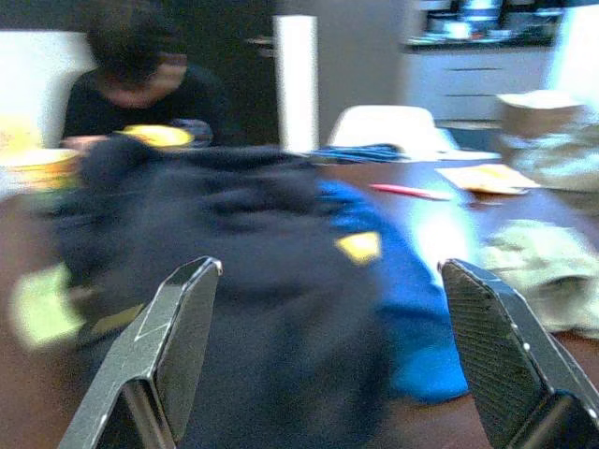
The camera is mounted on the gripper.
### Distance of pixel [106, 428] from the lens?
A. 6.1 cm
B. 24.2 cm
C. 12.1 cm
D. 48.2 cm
A.

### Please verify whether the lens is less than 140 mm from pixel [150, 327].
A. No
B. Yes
B.

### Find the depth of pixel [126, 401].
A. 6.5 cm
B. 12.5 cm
A.

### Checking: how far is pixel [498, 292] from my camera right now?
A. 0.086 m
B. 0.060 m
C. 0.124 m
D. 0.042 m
A.

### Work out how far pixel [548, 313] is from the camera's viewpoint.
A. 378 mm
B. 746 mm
A.

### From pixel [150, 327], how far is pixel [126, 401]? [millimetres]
15 mm

